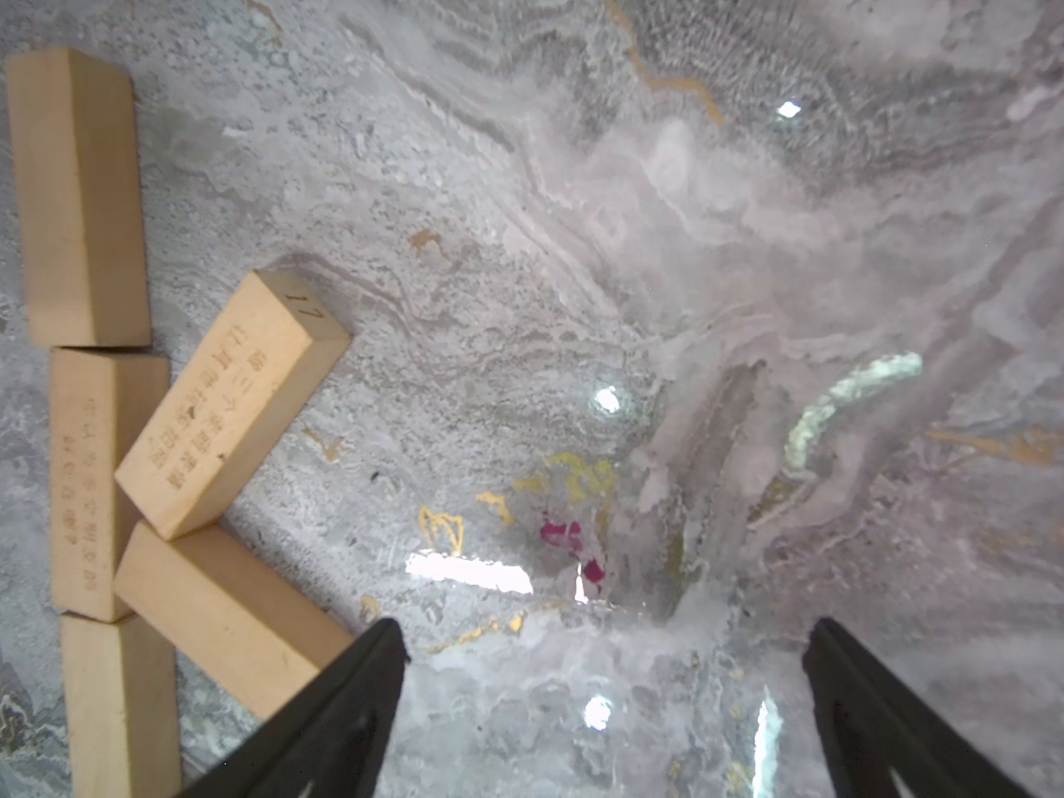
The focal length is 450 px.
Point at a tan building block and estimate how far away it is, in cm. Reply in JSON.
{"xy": [273, 344], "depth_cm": 11.5}
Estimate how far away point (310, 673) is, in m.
0.12
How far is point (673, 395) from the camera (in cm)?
10.9
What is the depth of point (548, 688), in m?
0.12
